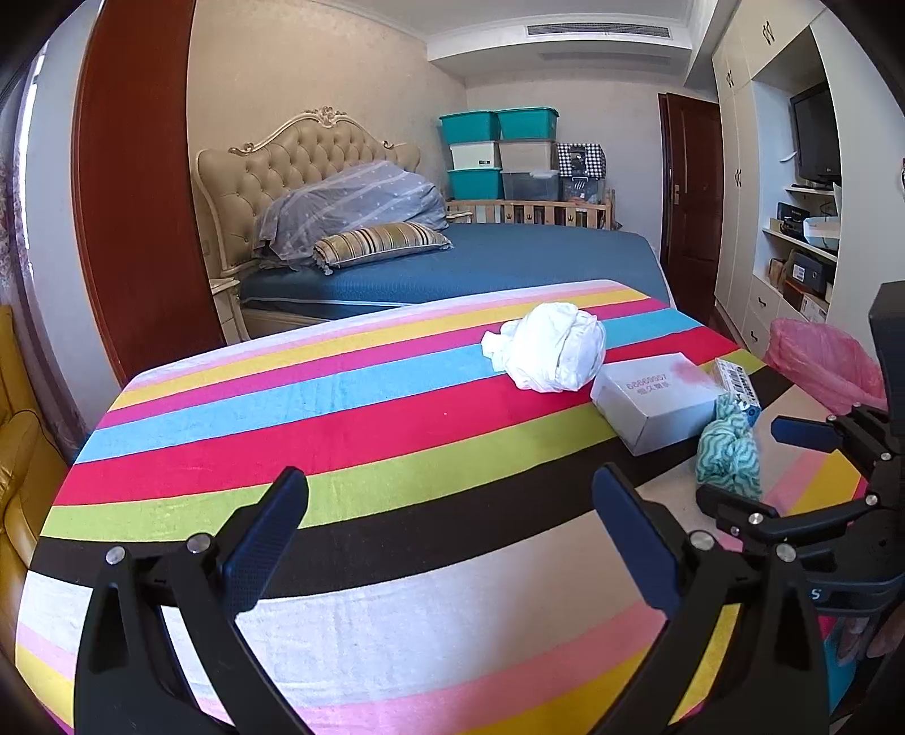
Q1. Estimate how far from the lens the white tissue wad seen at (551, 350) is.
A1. Roughly 233 millimeters.

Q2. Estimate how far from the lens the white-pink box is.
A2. Roughly 196 millimeters.

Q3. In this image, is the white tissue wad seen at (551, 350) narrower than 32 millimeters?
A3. Nope.

